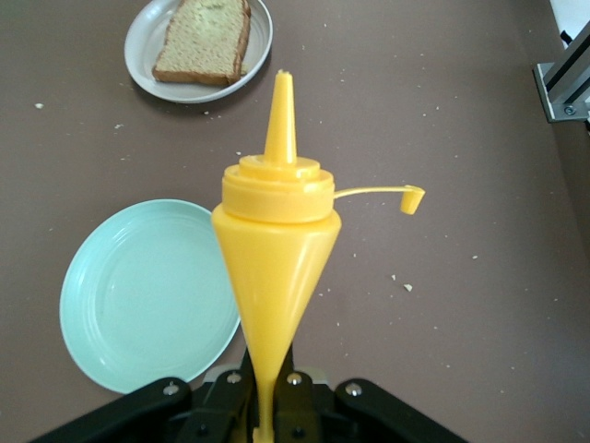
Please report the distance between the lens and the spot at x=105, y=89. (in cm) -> 49 cm
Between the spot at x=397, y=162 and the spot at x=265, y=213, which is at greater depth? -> the spot at x=397, y=162
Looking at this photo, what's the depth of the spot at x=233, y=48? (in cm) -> 46 cm
